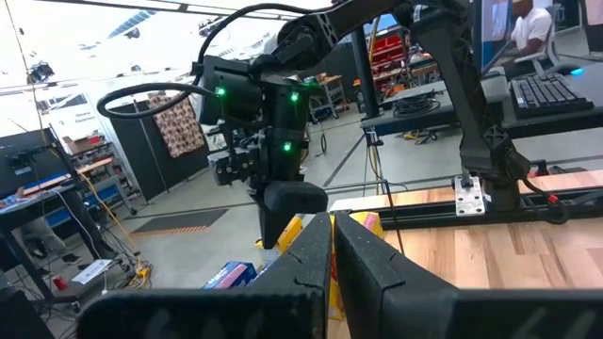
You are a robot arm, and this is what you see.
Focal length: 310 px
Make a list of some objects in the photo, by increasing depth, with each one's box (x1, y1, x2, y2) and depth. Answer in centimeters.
- blue box: [202, 262, 257, 289]; 36.2 cm
- black keyboard: [511, 73, 595, 118]; 91.3 cm
- black desk: [0, 185, 115, 304]; 233.9 cm
- computer monitor: [0, 128, 69, 199]; 259.3 cm
- white power strip: [72, 259, 112, 284]; 283.9 cm
- black floor mat: [132, 209, 228, 235]; 374.4 cm
- patterned cloth: [149, 94, 204, 158]; 555.1 cm

